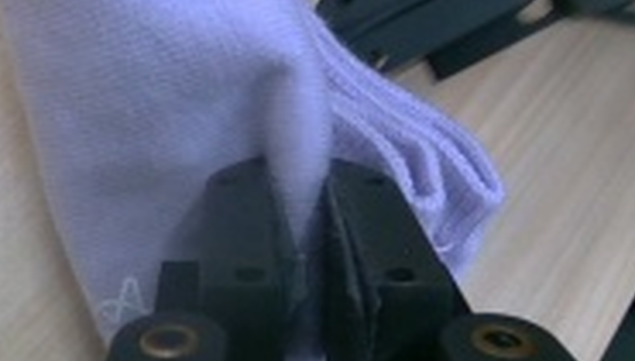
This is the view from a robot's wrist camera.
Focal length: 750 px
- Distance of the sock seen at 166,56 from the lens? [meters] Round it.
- About 0.08m.
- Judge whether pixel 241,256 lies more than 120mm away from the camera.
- No.
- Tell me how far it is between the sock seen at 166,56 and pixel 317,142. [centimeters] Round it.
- About 2cm.
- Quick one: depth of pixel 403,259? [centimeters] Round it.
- About 8cm.
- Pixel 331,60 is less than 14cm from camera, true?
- Yes.
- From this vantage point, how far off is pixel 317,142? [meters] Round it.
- About 0.09m.
